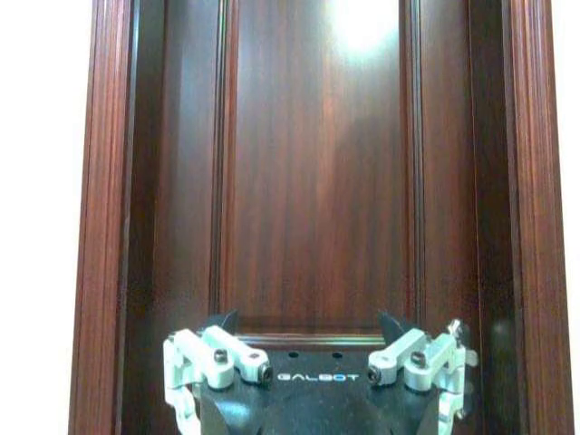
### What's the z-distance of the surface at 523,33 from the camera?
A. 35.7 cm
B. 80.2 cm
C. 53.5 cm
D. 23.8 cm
C

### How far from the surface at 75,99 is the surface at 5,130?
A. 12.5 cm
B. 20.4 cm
A

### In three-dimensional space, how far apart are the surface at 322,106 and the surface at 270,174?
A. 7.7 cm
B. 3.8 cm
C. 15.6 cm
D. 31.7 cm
C

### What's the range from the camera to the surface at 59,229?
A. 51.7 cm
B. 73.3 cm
A

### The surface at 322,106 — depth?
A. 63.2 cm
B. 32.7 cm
A

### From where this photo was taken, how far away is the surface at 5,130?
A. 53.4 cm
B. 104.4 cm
A

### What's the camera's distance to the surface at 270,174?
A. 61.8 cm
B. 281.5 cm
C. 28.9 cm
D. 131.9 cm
A

